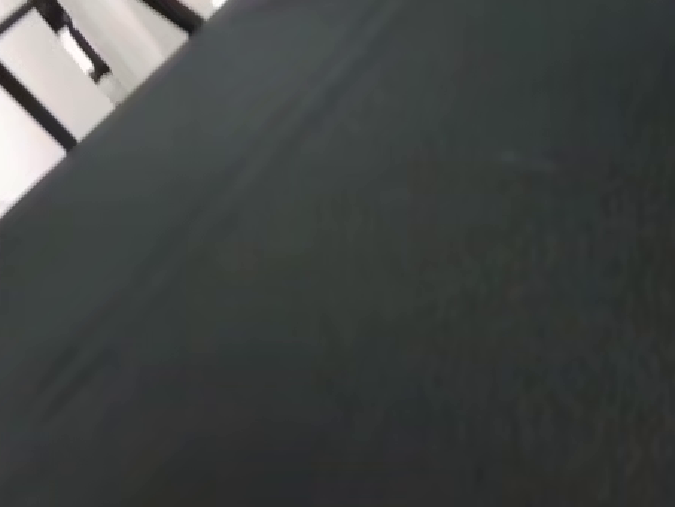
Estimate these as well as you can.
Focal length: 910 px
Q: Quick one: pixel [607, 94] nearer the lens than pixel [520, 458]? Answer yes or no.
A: no
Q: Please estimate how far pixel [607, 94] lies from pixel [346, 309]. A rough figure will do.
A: 0.11 m
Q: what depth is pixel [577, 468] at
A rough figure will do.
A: 0.20 m
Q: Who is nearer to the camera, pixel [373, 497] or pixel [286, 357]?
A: pixel [373, 497]
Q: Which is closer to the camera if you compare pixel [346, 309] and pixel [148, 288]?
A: pixel [346, 309]
